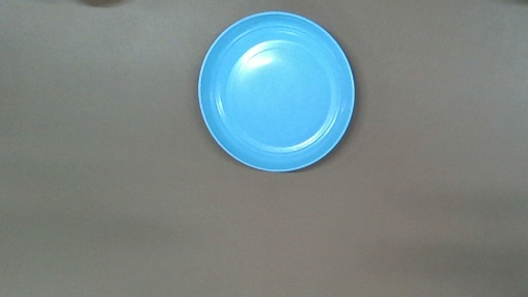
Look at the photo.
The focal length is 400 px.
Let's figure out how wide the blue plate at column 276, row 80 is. about 7.9 inches
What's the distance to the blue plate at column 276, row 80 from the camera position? about 20.6 inches
